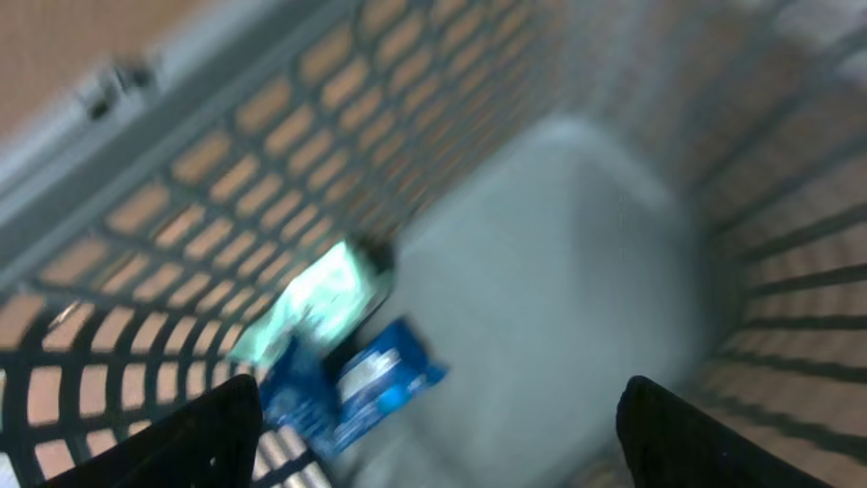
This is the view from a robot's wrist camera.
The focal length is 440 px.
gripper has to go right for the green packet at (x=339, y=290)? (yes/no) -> no
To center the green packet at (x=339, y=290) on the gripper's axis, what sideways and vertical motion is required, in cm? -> It's 7.2 centimeters to the left and 10.3 centimeters down in the gripper's frame.
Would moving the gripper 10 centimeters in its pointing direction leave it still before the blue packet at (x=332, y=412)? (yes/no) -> yes
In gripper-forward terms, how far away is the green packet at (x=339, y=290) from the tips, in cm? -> 20.9 centimeters ahead.
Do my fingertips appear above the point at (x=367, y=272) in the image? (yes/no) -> No.
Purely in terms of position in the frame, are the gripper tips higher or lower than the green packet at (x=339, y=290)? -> In the frame, the gripper tips appear lower than the green packet at (x=339, y=290).
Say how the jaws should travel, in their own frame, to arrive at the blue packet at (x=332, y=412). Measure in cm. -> In the gripper's own frame, the offset from the fingertips to the blue packet at (x=332, y=412) is 7.7 centimeters to the left, 18.4 centimeters down and 16.7 centimeters forward.
